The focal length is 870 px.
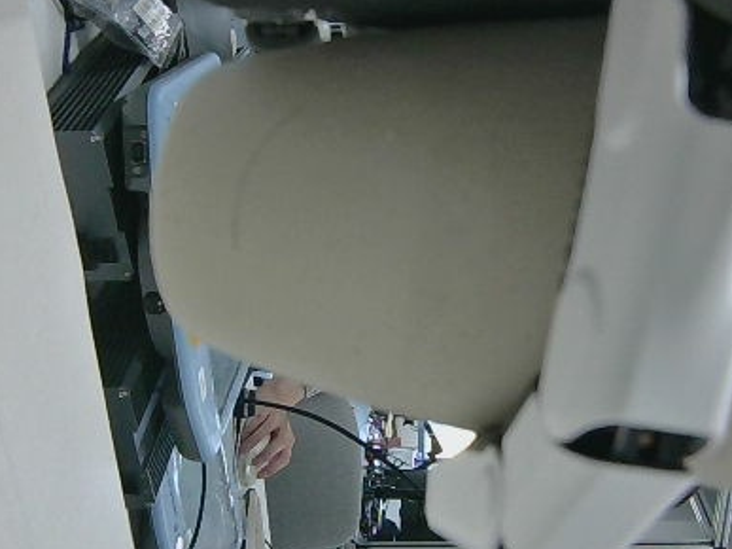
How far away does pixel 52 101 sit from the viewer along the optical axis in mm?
615

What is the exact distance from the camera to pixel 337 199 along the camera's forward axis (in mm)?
112

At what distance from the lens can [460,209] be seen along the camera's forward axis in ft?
0.34

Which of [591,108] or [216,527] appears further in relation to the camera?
[216,527]

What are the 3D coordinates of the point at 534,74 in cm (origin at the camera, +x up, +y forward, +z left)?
(2.4, 10.3, -2.0)

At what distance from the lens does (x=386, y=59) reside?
0.11 meters

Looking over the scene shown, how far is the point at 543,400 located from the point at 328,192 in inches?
1.51

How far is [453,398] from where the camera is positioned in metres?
0.11

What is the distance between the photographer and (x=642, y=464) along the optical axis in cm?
9.0

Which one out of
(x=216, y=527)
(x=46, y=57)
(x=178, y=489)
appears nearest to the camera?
(x=46, y=57)

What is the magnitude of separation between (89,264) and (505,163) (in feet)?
1.87

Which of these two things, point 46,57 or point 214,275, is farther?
point 46,57

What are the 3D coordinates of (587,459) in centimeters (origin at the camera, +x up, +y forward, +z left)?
(-1.9, 9.2, -2.3)

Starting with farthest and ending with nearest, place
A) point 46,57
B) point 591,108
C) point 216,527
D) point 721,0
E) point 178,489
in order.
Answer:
point 216,527 → point 178,489 → point 46,57 → point 591,108 → point 721,0

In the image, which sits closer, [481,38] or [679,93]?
[679,93]

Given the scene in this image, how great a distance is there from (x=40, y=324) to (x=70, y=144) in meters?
0.17

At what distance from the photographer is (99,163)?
1.917ft

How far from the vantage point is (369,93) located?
0.11 metres

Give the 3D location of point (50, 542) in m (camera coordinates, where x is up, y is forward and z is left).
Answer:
(-0.137, 0.455, 0.162)

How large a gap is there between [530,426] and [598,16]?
0.160ft

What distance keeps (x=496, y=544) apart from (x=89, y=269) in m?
0.56

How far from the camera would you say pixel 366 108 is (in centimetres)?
11.2

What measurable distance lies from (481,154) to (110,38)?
624 millimetres
